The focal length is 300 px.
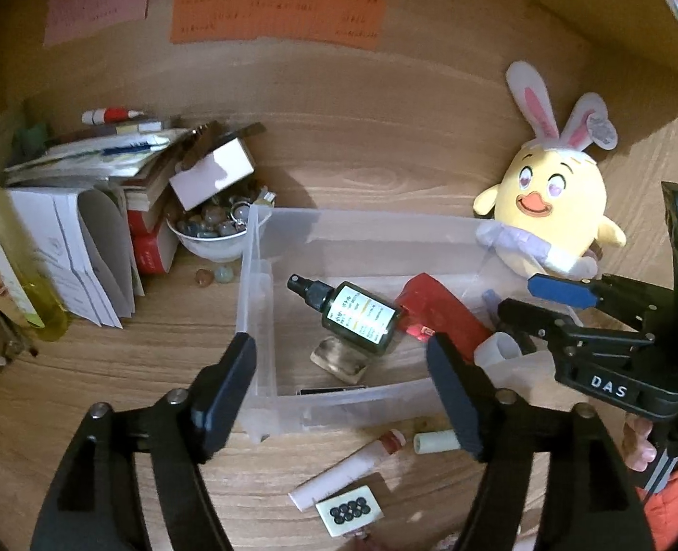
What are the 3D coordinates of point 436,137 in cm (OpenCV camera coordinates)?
(11.8, -16.5, 31.5)

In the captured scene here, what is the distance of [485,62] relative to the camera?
248 mm

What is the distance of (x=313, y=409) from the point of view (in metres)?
0.14

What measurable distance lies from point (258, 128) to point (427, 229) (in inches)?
7.88

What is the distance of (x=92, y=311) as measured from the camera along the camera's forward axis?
188 millimetres

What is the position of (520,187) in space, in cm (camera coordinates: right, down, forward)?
(21.8, -10.3, 29.5)

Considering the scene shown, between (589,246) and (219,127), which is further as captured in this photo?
(589,246)

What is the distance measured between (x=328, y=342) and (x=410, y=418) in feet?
0.28

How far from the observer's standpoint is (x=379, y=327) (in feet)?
0.66

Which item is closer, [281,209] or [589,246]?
[281,209]

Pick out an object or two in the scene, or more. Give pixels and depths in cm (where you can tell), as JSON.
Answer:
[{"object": "short pale cylinder", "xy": [436, 441], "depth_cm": 17.5}, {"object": "small brown block", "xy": [340, 359], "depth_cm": 21.0}, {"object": "dark green spray bottle", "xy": [359, 319], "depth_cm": 20.4}, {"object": "yellow plush chick", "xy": [549, 210], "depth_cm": 26.1}, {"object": "clear plastic bin", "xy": [266, 287]}, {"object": "wooden table", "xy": [391, 143], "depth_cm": 31.4}]

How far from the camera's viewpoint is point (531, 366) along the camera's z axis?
0.17 m

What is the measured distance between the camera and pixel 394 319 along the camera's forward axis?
0.682 ft

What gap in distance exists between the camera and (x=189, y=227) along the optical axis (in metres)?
0.23

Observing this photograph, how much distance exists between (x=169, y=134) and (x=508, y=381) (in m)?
0.32

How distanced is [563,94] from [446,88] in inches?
8.23

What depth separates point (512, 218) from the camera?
0.30 m
